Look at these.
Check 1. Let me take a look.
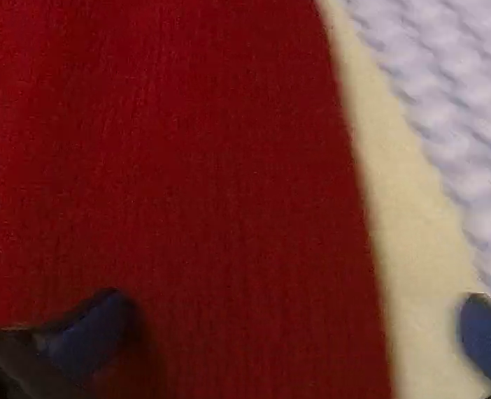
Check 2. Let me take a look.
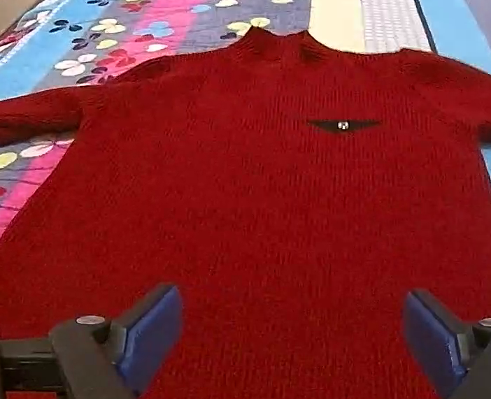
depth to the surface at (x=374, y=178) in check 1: 169 mm
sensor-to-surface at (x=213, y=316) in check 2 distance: 423 mm
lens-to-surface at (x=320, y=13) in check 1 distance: 190 mm
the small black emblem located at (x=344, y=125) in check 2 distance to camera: 596 mm
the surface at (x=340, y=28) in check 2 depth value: 836 mm
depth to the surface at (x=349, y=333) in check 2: 397 mm
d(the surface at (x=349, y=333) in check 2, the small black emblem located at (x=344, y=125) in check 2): 278 mm
